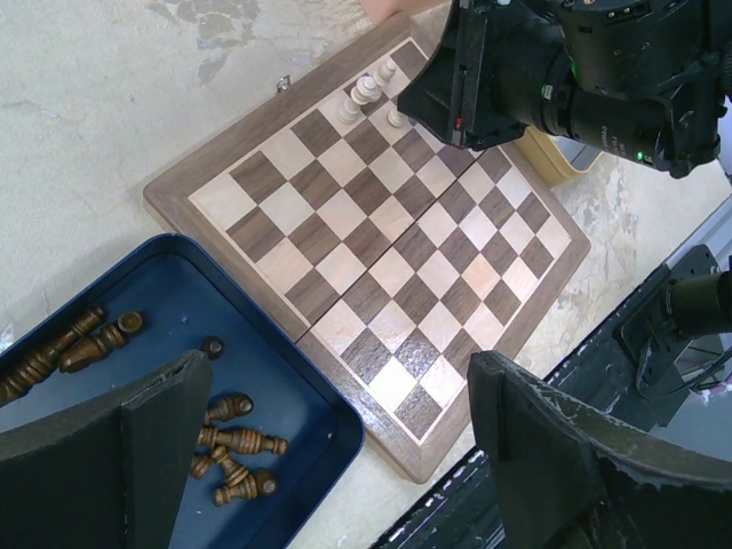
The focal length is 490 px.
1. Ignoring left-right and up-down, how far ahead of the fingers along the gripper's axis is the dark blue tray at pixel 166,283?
140 mm.
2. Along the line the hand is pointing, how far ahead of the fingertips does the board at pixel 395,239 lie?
204 mm.
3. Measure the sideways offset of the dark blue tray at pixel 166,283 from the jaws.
130 mm to the left.
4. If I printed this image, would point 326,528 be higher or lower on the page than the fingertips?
Lower.
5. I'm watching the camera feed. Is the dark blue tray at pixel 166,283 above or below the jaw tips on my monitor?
Above.
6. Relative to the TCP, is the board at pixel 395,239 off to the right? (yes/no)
Yes.
